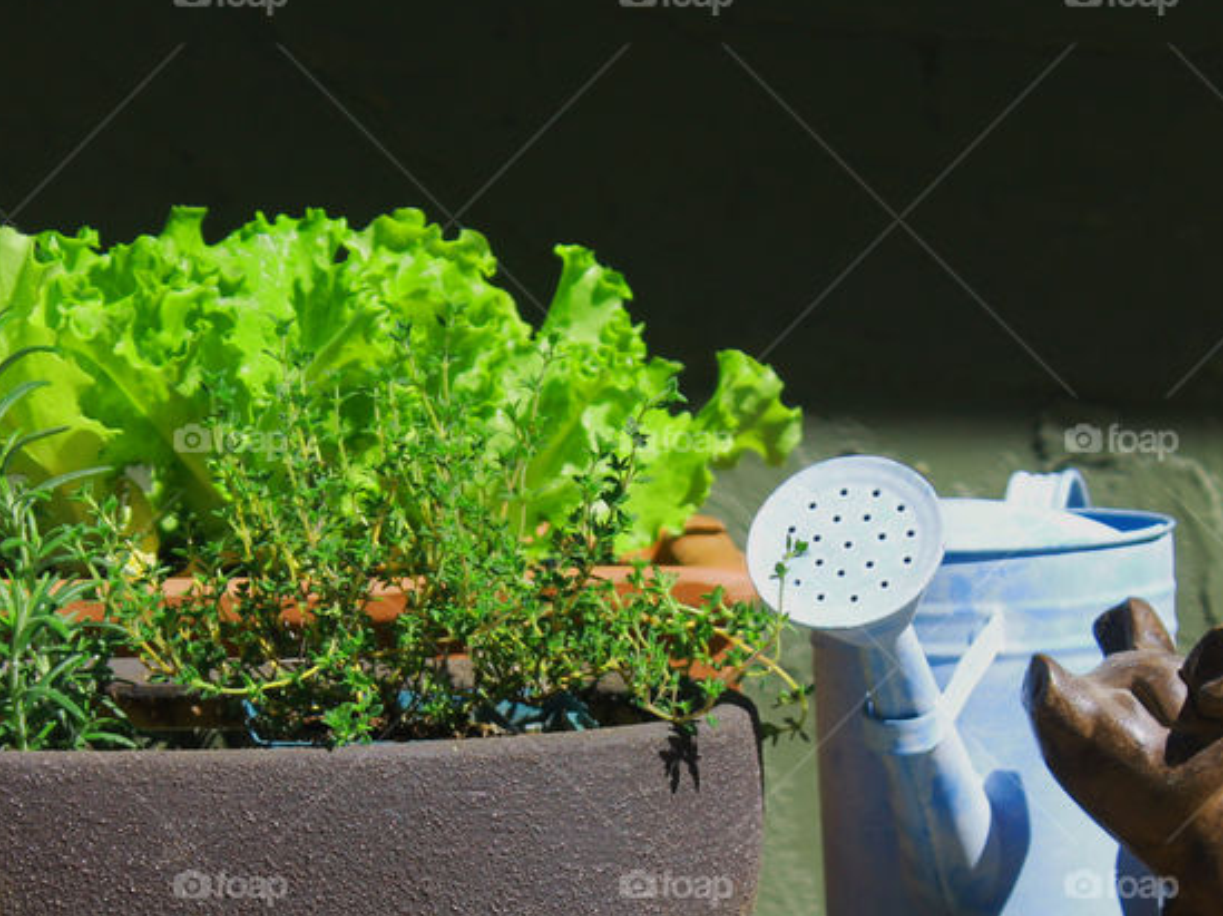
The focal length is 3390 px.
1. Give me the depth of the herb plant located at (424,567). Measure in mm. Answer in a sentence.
The estimated depth of the herb plant located at (424,567) from the camera is 991 mm.
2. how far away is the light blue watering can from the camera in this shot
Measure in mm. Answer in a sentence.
The depth of the light blue watering can is 1082 mm.
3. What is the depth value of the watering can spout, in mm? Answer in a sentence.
In this image, the depth of the watering can spout is roughly 1084 mm.
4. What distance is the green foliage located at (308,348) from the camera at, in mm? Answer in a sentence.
The distance between the lens and the green foliage located at (308,348) is 1102 mm.
